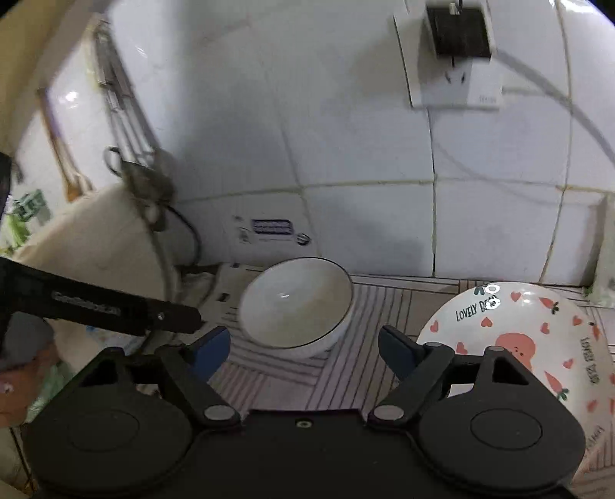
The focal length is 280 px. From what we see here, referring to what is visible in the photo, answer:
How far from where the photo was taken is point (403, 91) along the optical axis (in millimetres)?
207

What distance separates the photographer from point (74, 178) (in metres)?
0.439

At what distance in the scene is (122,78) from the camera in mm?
271

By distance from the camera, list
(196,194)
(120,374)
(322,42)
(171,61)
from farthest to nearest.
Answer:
(196,194)
(171,61)
(322,42)
(120,374)

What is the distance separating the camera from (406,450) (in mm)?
46

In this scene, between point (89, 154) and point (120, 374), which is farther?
point (89, 154)

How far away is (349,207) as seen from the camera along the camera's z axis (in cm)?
30.4

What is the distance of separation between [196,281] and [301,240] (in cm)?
17.2

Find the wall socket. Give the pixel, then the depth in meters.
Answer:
(455, 78), 0.178 meters

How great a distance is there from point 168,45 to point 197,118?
4.27 inches

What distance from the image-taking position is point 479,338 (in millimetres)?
213

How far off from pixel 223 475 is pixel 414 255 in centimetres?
30.8

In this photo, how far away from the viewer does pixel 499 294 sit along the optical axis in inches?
8.69

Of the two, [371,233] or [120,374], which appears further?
[371,233]

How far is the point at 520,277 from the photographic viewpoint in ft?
0.882

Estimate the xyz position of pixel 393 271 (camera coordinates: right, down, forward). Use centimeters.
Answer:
(10.1, 0.4, 33.3)

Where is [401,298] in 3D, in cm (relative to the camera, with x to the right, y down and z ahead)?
(9.9, 3.2, 29.7)

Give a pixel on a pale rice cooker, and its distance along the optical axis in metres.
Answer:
(96,250), 0.248 metres

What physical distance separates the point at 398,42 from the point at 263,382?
0.326 m
